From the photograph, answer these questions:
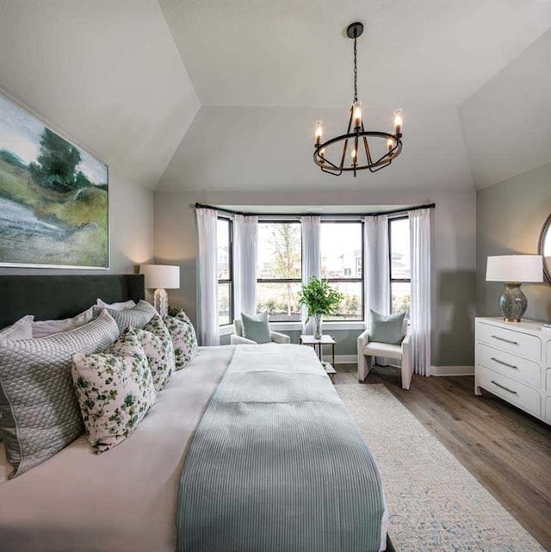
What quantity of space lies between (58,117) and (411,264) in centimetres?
420

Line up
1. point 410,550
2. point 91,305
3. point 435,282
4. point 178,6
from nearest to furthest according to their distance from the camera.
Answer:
point 410,550
point 178,6
point 91,305
point 435,282

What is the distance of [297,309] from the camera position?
15.2 feet

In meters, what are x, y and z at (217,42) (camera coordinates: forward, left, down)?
(2.25, 0.46, -1.83)

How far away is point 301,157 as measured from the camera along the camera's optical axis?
11.8 feet

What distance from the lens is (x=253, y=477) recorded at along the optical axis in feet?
3.56

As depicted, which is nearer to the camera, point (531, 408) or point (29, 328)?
point (29, 328)

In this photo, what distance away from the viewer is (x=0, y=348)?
3.75 ft

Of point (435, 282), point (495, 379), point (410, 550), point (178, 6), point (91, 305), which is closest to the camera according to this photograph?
point (410, 550)

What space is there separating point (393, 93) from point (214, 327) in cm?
341

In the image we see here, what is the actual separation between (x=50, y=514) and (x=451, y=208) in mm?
4773

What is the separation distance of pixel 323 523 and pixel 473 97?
3771 millimetres

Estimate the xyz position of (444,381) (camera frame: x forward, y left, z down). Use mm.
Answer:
(3775, -2221, 1390)

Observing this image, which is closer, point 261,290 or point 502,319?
point 502,319

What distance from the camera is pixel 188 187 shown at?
12.9ft

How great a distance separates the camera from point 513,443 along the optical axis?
2395mm

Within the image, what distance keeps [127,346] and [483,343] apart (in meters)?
3.61

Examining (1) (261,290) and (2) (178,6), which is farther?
(1) (261,290)

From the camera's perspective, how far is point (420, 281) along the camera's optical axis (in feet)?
13.2

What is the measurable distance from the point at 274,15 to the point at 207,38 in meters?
0.55

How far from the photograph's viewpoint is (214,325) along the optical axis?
3957 millimetres

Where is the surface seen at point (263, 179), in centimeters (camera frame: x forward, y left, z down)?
(387, 17, -130)

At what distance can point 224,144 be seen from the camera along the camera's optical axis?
3455mm
